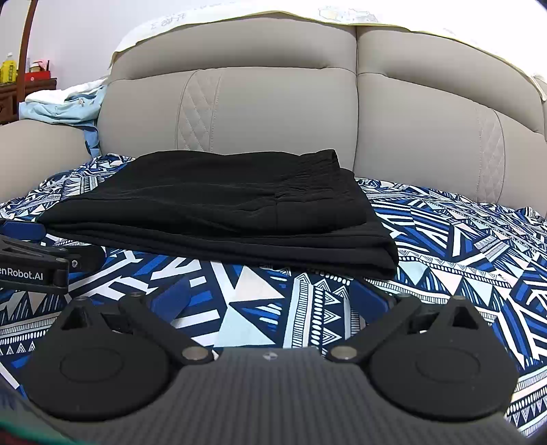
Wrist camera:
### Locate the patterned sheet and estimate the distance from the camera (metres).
[444, 246], 0.201 m

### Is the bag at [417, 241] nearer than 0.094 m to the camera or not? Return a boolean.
Not found.

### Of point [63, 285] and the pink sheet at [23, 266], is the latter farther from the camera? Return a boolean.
No pink sheet visible.

